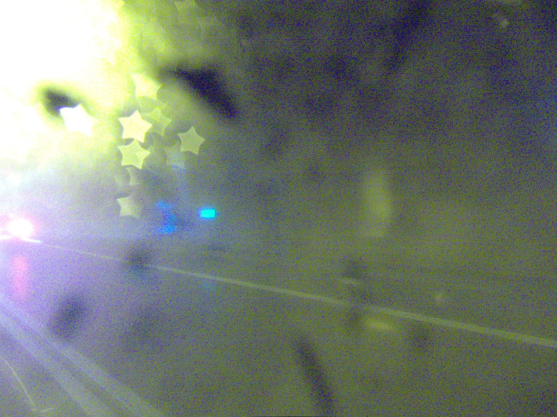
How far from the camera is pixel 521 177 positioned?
7295mm

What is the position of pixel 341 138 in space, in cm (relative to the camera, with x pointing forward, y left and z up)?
(1020, -187, 203)

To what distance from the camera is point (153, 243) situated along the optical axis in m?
15.7

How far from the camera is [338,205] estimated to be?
10.5 meters

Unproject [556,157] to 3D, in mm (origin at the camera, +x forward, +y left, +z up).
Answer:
(6848, -5681, 1017)

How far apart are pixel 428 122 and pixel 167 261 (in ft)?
27.3

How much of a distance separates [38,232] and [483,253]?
14.2 m

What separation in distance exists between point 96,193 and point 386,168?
1627 cm

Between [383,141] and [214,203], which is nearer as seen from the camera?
[383,141]

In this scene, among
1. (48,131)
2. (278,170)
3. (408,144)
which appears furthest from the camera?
(48,131)

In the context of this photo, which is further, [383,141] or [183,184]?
[183,184]

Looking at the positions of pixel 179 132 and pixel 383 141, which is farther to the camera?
pixel 179 132

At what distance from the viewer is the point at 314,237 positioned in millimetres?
11094

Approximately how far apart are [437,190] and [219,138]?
8.47 m

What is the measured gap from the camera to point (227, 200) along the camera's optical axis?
14.3 m

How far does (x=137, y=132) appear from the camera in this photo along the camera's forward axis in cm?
1529

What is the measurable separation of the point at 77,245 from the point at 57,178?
267 inches

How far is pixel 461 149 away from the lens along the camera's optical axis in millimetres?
8050

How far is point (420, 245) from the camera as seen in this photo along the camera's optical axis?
28.4 ft

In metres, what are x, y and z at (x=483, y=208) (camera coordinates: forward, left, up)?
(7.79, -4.72, -0.01)

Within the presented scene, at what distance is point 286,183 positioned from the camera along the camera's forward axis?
12.0 m

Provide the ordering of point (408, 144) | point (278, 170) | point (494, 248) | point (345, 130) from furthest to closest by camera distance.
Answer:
1. point (278, 170)
2. point (345, 130)
3. point (408, 144)
4. point (494, 248)

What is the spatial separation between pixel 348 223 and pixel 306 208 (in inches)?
67.2
